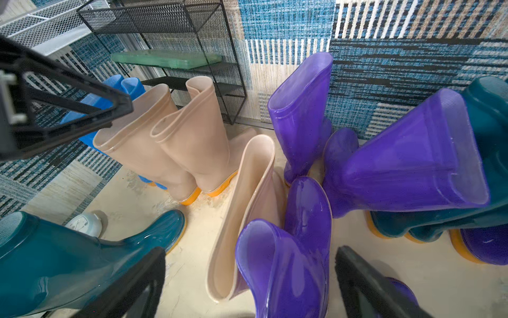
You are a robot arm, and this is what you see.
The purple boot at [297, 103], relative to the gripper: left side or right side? right
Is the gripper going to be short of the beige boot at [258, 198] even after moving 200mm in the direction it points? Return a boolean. False
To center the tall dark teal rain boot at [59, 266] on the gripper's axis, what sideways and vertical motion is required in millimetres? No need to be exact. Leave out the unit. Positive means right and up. (-294, -172)
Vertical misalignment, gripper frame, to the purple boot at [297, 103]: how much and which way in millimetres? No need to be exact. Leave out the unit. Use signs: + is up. 34
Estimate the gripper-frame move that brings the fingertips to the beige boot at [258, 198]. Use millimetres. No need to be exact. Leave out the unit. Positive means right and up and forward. (7, -43, 102)
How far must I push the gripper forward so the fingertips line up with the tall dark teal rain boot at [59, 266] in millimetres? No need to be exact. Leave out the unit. 109
